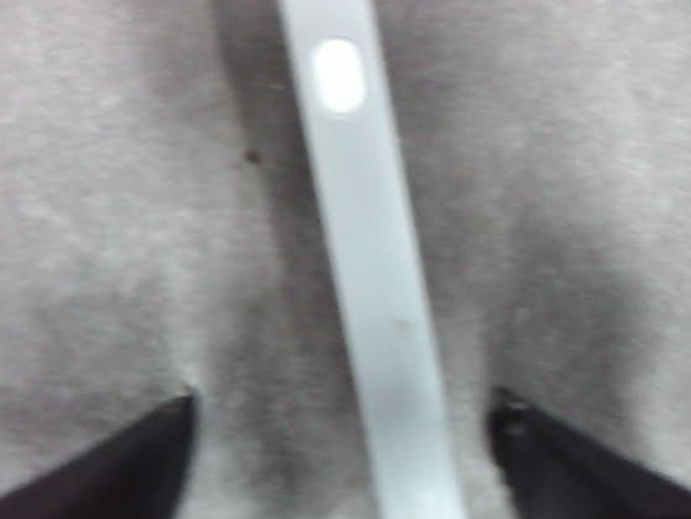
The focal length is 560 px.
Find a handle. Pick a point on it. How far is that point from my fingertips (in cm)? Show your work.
Where the fingertips would meet: pixel (344, 408), depth ≈ 13.3 cm
Handle: pixel (367, 272), depth ≈ 11.1 cm
Ahead = object depth - fingertip depth = 11.1 - 13.3 = -2.2 cm
Right of the fingertips ≈ 0.4 cm
Down from the fingertips ≈ -3.2 cm
Straight-line distance = sqrt(ahead^2 + right^2 + down^2) = sqrt((-2.2)^2 + 0.4^2 + (-3.2)^2) = 3.9 cm
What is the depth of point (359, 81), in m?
0.11
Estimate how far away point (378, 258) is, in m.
0.11
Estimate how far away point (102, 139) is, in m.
0.14
